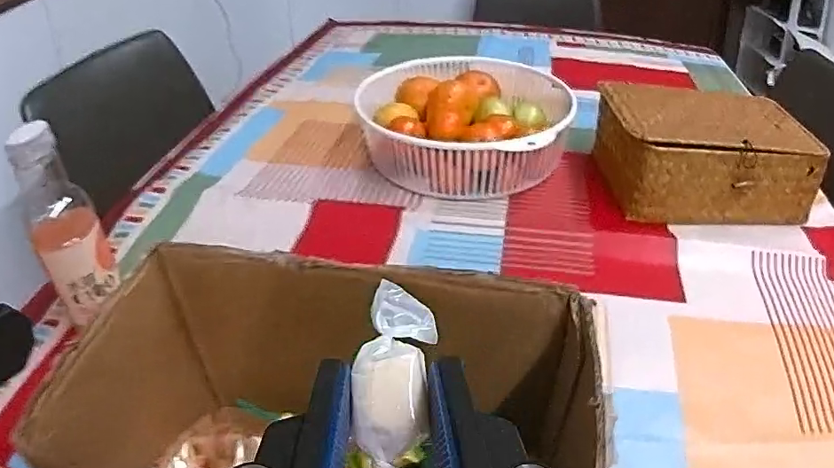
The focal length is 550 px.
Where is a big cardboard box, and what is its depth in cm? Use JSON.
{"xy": [205, 330], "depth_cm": 31.7}
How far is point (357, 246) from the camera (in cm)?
51.3
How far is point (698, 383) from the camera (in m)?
0.354
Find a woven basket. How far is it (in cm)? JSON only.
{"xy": [447, 170], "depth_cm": 54.0}
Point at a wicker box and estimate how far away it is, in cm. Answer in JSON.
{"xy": [679, 154], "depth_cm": 46.7}
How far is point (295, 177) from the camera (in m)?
0.623
